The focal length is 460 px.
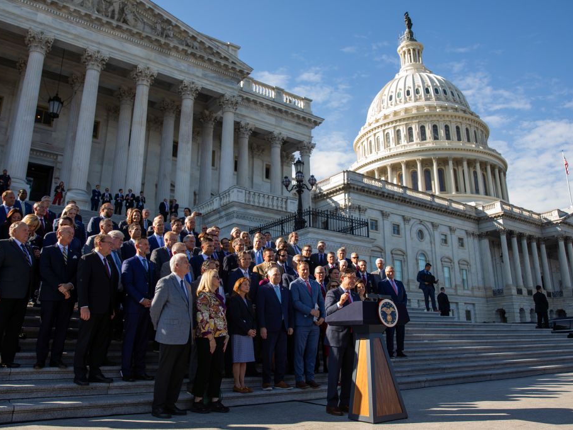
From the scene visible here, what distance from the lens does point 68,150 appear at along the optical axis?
90.5ft

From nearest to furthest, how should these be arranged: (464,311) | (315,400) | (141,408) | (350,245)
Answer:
(141,408), (315,400), (350,245), (464,311)

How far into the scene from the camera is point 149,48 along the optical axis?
96.3ft

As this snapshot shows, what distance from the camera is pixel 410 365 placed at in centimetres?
1145

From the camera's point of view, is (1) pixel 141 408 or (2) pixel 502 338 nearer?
(1) pixel 141 408

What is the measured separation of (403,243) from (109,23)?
35154 mm

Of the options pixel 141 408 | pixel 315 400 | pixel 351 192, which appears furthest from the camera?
pixel 351 192

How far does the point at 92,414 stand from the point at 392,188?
157 feet

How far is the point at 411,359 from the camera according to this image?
1181 cm

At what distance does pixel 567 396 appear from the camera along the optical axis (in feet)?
28.4

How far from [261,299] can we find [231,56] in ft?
88.5

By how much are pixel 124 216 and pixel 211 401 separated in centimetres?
1945

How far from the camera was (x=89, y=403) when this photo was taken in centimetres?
611

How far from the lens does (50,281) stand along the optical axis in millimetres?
7230

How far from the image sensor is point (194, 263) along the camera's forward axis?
30.9ft

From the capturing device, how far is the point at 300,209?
67.3ft

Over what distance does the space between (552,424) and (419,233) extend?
47.8m

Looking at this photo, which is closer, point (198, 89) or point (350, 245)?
point (350, 245)

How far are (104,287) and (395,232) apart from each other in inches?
1767

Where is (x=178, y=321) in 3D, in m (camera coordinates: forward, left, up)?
(6.65, 1.56, -1.54)

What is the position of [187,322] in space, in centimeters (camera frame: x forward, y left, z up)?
(674, 146, -158)

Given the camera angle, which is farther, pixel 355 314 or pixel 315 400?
pixel 315 400

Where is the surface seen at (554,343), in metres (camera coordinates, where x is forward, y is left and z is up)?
(18.70, -10.68, -5.12)
